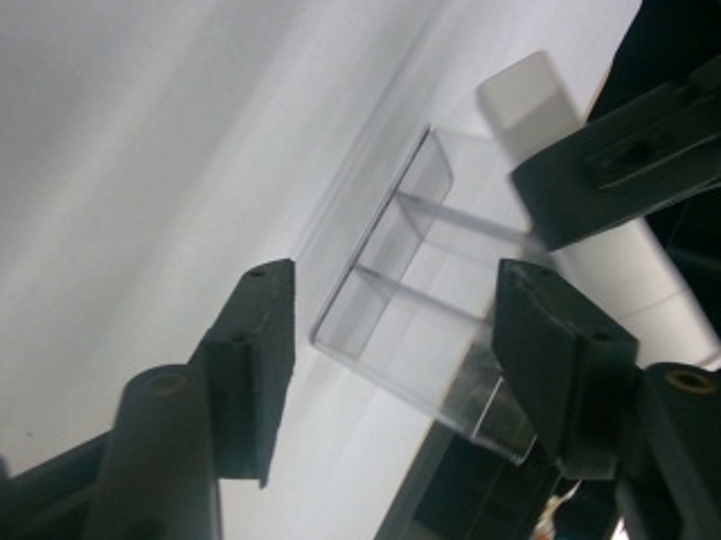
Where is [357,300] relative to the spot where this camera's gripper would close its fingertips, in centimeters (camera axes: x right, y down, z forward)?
(-0.8, 0.8, 11.3)

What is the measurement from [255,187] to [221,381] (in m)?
0.105

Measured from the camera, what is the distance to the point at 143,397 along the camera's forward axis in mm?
64

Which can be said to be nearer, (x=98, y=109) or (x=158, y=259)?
(x=98, y=109)

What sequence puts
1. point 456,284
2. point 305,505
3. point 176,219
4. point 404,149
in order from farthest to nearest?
point 305,505 → point 404,149 → point 456,284 → point 176,219

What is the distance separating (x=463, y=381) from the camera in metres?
0.193

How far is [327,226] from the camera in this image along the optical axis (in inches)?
8.18

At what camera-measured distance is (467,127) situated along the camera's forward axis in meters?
0.277

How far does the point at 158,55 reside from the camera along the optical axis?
123 millimetres

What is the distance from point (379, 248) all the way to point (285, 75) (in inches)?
3.79

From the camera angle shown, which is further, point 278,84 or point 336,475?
point 336,475

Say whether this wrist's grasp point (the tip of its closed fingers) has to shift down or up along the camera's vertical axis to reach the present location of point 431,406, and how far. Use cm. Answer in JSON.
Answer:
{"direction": "down", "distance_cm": 4.7}

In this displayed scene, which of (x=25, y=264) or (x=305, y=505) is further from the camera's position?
(x=305, y=505)

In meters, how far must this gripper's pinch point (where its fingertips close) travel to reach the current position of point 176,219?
0.073

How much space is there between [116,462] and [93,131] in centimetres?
9.2

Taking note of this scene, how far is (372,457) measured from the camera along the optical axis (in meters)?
0.355

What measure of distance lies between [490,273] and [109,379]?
0.146 meters

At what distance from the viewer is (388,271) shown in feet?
0.738

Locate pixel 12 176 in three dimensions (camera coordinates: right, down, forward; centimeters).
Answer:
(-7.8, -2.1, 10.7)

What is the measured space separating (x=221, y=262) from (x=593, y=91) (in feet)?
1.401

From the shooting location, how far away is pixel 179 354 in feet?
0.547

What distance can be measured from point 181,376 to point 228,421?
0.037 feet

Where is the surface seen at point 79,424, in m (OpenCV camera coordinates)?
(-0.085, 0.047, 0.145)

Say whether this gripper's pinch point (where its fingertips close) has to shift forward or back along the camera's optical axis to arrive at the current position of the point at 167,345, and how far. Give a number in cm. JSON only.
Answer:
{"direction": "forward", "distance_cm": 4.9}

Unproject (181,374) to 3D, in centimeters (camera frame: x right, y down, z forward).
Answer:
(-2.5, 1.5, 6.9)

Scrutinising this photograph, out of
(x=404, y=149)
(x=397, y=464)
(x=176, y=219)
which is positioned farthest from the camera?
(x=397, y=464)

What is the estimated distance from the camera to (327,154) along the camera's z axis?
190 millimetres
